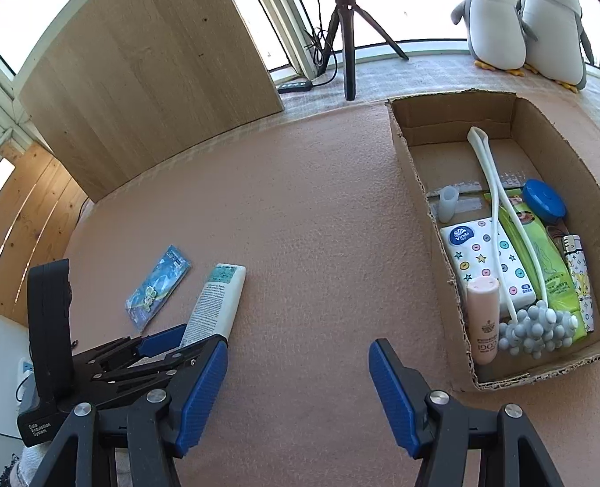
1. Relative to the camera, is the spot at x=265, y=114 nearer than the tripod @ x=348, y=43?
no
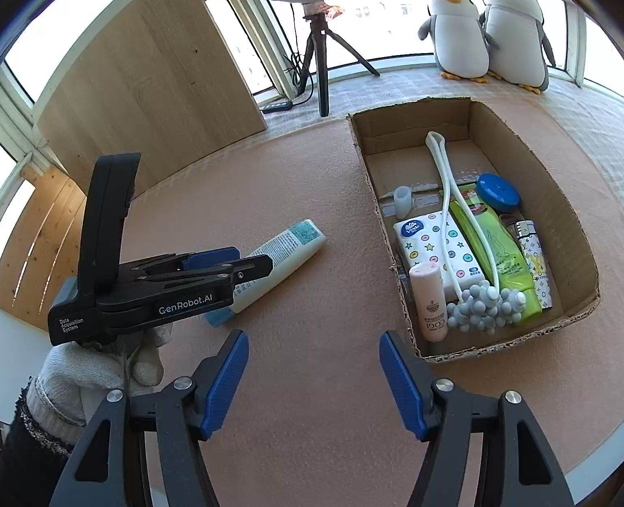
2. Relative to the camera, is the spot at x=321, y=117 nearer than the spot at x=297, y=256?
no
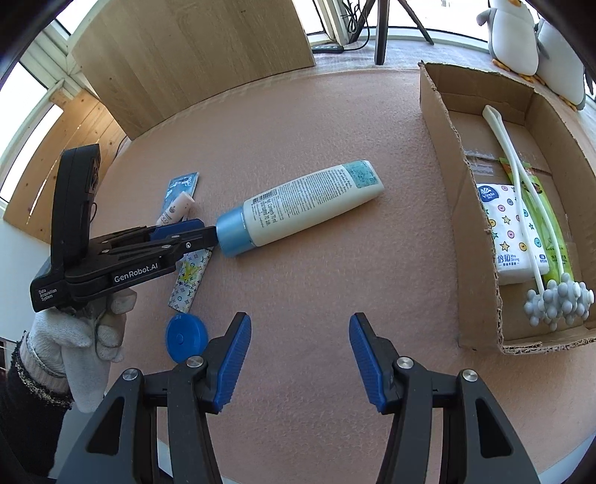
3. Relative to the camera, is the cardboard box @ x=447, y=149 nearer than the blue round lid @ x=186, y=337?
yes
